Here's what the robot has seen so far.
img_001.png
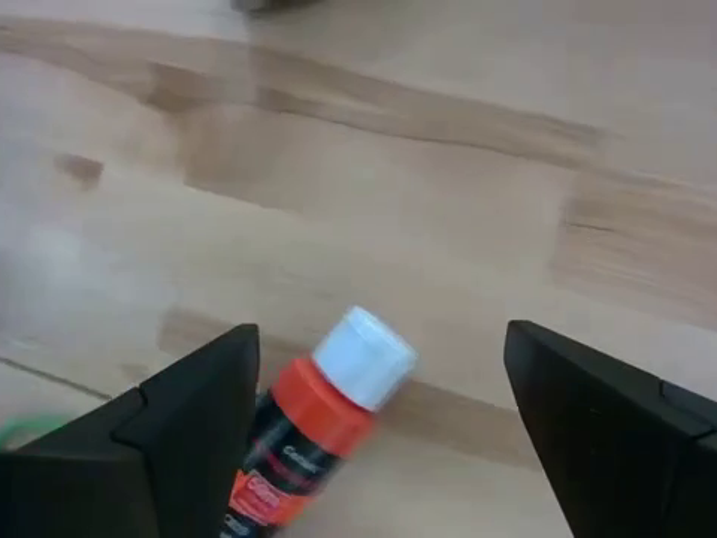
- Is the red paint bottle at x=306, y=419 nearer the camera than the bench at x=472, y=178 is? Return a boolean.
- True
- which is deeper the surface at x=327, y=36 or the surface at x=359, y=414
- The surface at x=327, y=36.
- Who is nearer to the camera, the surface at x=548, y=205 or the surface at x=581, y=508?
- The surface at x=581, y=508.
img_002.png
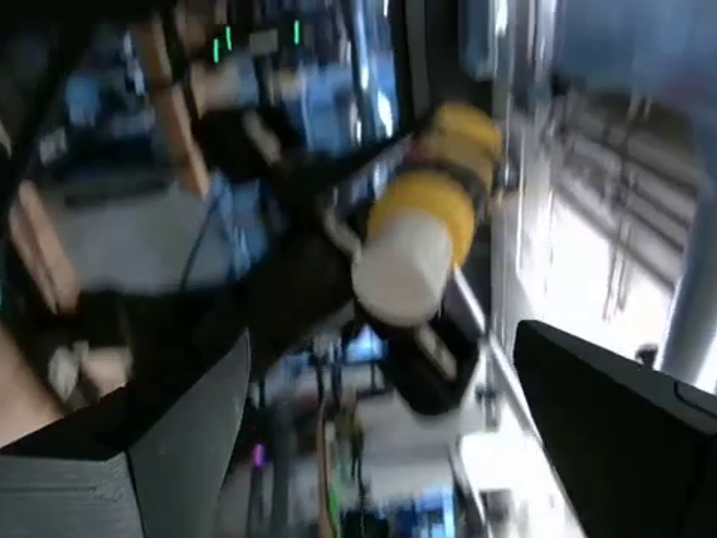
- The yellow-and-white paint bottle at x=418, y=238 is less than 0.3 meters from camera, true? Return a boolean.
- True
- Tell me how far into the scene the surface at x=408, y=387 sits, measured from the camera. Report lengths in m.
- Roughly 0.233 meters.
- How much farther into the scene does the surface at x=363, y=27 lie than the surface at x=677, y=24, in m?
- Roughly 1.377 meters.
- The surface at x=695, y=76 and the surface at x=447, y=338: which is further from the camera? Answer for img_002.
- The surface at x=695, y=76.
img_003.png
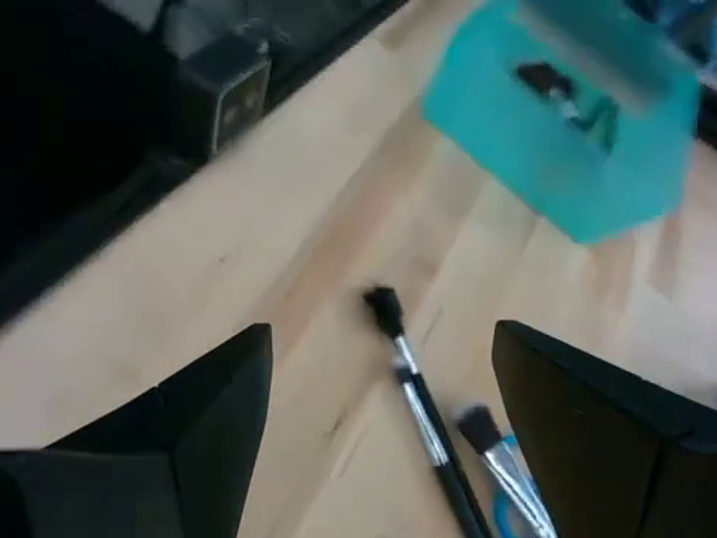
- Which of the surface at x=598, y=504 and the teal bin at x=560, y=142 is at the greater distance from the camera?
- The teal bin at x=560, y=142.
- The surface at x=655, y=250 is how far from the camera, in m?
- Roughly 0.400 meters.
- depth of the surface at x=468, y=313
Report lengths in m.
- Roughly 0.288 meters.
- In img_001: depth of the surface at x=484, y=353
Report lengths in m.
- Roughly 0.168 meters.
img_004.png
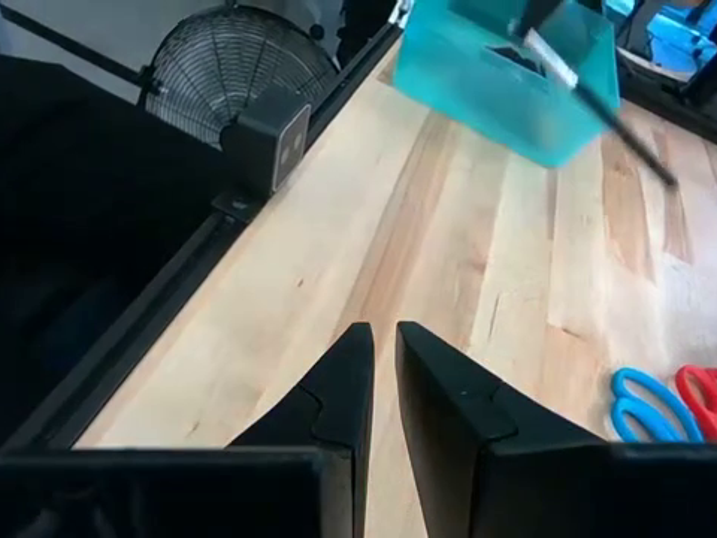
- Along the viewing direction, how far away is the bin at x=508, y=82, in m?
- Roughly 0.392 meters.
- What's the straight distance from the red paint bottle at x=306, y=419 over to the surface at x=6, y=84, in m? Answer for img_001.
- Roughly 0.189 meters.
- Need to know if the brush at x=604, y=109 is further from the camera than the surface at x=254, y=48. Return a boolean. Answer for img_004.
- False
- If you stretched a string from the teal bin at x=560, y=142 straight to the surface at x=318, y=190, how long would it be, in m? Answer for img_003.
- Roughly 0.160 meters.
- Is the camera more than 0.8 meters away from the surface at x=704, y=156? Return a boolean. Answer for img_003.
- False
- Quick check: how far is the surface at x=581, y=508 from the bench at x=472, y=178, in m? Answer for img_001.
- Roughly 0.113 meters.
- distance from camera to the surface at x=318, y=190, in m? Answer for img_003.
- Roughly 0.286 meters.
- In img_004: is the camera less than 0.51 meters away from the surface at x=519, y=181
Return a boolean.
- True
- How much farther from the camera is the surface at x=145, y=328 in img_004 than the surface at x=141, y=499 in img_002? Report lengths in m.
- 0.157 meters.
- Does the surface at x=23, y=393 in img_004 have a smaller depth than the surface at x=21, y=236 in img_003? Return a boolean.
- False
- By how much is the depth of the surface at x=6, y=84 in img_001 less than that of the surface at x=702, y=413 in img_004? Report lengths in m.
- 0.085 meters.
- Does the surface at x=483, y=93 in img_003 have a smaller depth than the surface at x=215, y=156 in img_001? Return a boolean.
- False
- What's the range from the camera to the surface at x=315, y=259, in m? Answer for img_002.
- Roughly 0.241 meters.
